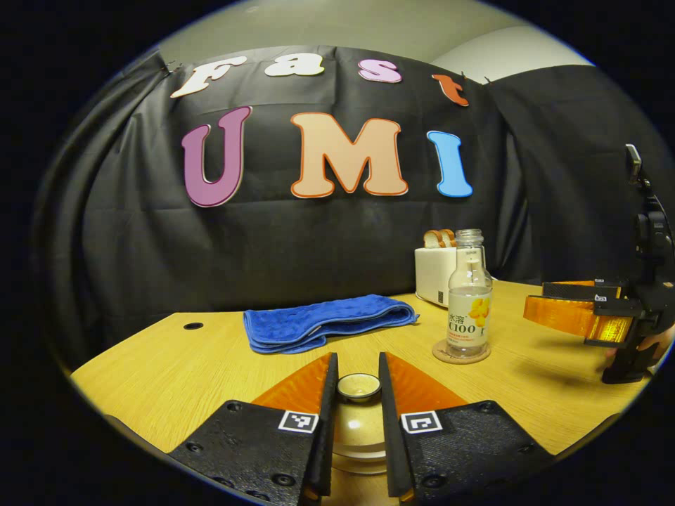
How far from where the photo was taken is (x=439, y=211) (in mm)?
668

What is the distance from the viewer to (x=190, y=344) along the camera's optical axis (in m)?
0.342

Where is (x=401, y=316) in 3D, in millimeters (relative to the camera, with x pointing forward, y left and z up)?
(447, -133, -154)

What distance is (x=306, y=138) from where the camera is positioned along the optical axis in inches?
22.76

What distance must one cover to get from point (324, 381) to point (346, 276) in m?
0.534

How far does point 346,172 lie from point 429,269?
0.385m

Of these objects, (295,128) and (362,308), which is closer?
(362,308)

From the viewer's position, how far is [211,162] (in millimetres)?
543

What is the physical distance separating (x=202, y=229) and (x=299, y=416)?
651 mm

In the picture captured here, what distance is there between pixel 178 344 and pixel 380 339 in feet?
1.315

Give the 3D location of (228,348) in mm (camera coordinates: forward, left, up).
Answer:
(343, 204, -194)

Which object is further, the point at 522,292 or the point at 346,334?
the point at 522,292

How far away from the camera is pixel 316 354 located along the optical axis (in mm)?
329

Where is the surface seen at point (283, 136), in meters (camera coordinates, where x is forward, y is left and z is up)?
(0.573, 0.169, 0.389)

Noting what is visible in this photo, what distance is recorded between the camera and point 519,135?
555 mm

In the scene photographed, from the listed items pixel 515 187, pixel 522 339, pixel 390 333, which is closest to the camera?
pixel 522 339

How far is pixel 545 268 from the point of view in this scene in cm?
54.1

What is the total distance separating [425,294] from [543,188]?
632 millimetres

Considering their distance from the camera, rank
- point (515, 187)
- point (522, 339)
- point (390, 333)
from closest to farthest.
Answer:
point (522, 339) → point (390, 333) → point (515, 187)

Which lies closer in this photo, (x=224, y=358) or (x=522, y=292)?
(x=224, y=358)

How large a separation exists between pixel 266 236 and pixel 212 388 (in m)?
0.465

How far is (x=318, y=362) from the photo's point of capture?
0.137m

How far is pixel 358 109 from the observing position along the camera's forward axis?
606mm
